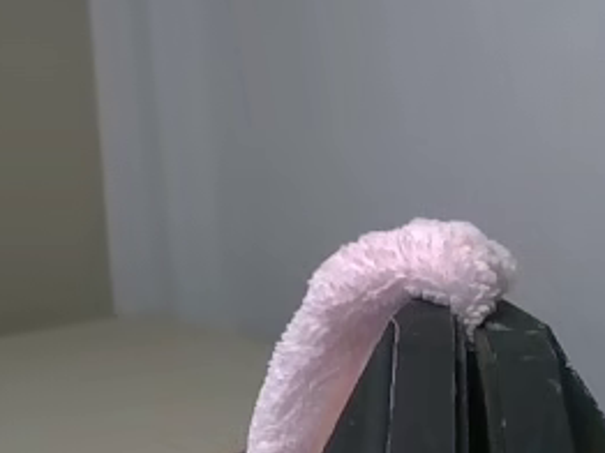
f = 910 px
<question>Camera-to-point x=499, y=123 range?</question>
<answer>5.1 feet</answer>
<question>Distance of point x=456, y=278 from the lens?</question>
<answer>0.4 feet</answer>
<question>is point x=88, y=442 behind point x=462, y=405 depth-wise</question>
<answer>yes</answer>
